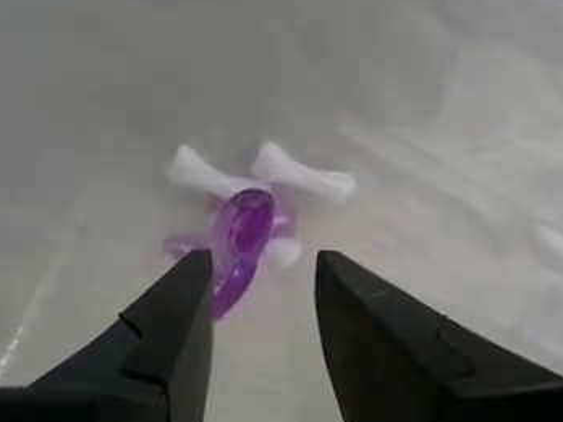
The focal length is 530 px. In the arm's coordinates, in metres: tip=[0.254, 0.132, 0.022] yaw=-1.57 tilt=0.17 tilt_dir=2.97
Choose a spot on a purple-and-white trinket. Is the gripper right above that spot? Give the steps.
Purple-and-white trinket: pixel (246, 219)
Where the gripper would land: (274, 217)
Error right in the image ≈ -0.006 m
Error up in the image ≈ 0.000 m
Image right, in the arm's axes = (cos(yaw), sin(yaw)) = (cos(-1.57), sin(-1.57)) = (0.001, -1.000)
Image up, in the arm's axes = (-sin(yaw), cos(yaw)) = (1.000, 0.001)
Move = error right × image right + error up × image up = -0.006 × (0.001, -1.000) + 0.000 × (1.000, 0.001) = (0.000, 0.006) m
Target = tip + move = (0.254, 0.132) + (0.000, 0.006) = (0.254, 0.138) m
Length of the move = √(0.000² + 0.006²) = 0.006 m
Lined up (within 0.02 m)? 0.006 < 0.02, so yes
